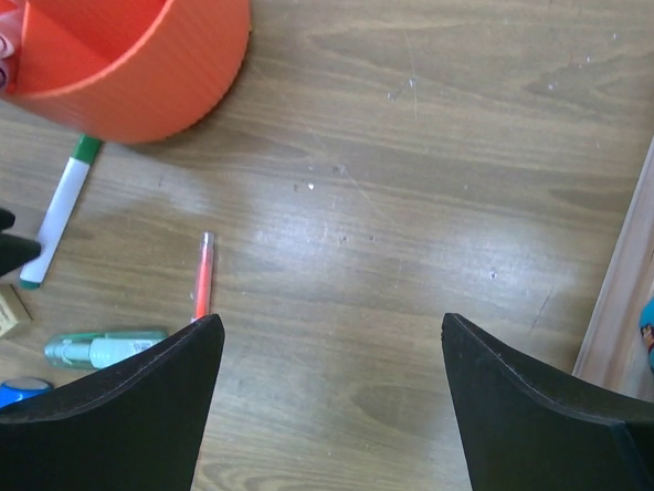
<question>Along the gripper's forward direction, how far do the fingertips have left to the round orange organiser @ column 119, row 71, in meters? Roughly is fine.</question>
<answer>0.11 meters</answer>
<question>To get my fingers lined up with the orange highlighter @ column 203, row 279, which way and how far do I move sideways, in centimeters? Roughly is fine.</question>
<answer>8 centimeters left</answer>
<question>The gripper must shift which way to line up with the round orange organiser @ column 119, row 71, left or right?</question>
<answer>Left</answer>
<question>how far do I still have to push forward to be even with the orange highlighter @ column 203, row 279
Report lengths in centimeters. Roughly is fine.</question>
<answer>9 centimeters</answer>
